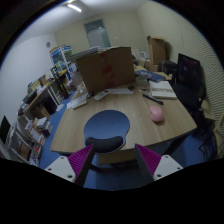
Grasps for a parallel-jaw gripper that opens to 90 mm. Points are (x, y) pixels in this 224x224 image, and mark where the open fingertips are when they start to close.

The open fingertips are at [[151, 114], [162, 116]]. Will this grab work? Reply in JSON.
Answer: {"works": false, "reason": "too_narrow"}

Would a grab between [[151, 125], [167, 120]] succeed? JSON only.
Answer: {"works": false, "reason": "slips"}

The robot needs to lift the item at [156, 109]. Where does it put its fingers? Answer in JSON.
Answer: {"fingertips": [[147, 117], [163, 113]]}

